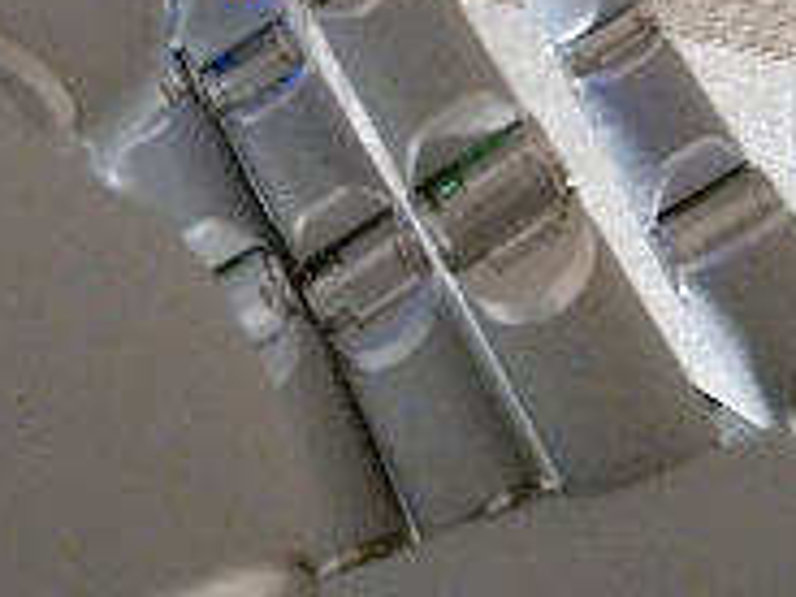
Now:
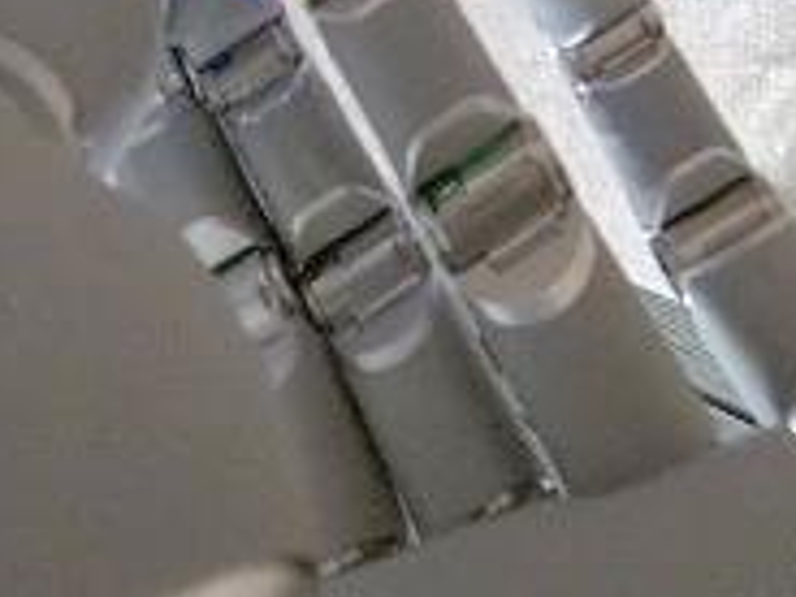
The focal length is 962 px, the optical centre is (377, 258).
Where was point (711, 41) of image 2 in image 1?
out of view
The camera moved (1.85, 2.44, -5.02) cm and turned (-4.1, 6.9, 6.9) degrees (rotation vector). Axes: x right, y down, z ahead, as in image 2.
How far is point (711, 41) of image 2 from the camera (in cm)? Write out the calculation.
Match in image 1: out of view, so can't triangulate
Estimated depth ≈ 57.2 cm
